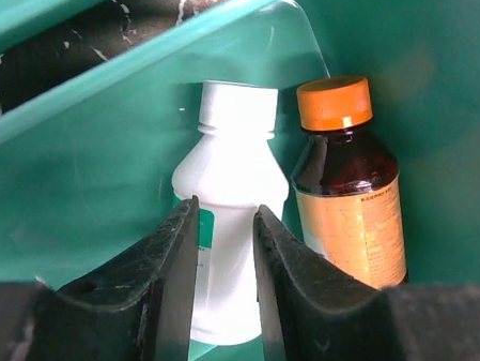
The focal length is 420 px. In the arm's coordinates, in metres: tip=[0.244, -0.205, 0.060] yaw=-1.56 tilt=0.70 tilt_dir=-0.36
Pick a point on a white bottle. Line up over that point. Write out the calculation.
White bottle: at (231, 171)
Where the gripper would land: (223, 211)
Offset right in the image: about 0.004 m
Offset up in the image: about 0.013 m
Image right, in the arm's axes = (cos(yaw), sin(yaw)) = (cos(-1.56), sin(-1.56)) = (0.011, -1.000)
Image up, in the arm's axes = (-sin(yaw), cos(yaw)) = (1.000, 0.011)
Move = offset right * image right + offset up * image up = 0.004 * (0.011, -1.000) + 0.013 * (1.000, 0.011) = (0.013, -0.004) m
New position = tip + move = (0.244, -0.205) + (0.013, -0.004) = (0.257, -0.209) m
Length of the move = sqrt(0.013^2 + (-0.004)^2) = 0.014 m
Lined up already (within 0.02 m)? 0.014 < 0.02, so yes
